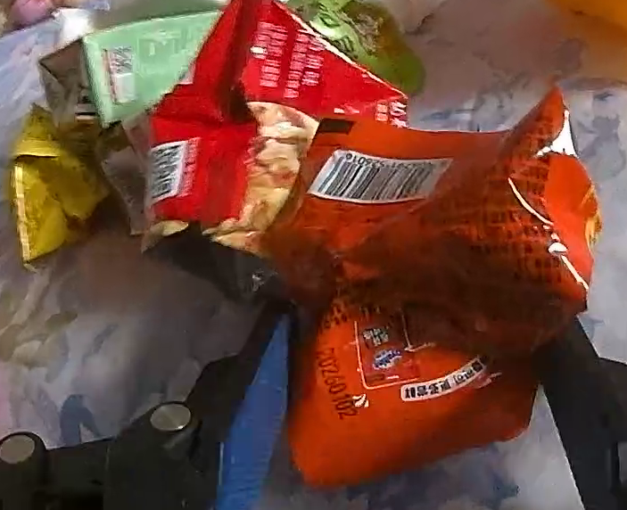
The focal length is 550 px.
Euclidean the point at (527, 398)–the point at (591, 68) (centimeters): 11.4
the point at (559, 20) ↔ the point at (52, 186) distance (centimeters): 20.7
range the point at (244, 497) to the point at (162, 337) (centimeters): 10.0
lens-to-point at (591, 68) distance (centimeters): 15.5
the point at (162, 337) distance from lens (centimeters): 17.7
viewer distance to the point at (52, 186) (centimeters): 20.4
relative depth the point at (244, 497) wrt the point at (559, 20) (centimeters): -8.8
